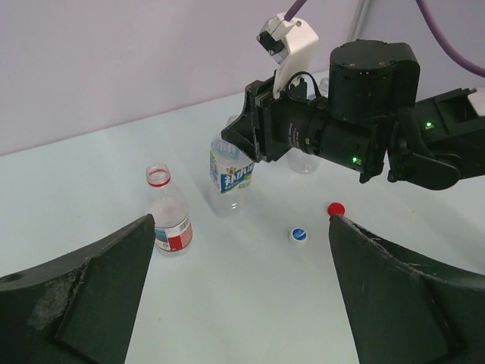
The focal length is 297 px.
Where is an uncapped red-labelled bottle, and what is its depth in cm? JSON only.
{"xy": [168, 220], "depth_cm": 42.6}
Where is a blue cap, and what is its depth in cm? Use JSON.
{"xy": [299, 234], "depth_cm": 52.3}
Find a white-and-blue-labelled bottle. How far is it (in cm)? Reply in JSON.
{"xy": [232, 177], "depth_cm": 45.4}
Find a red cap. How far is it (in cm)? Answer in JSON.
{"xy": [335, 208], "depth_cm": 57.5}
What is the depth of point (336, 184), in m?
0.63
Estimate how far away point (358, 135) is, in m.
0.29
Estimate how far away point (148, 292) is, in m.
0.45
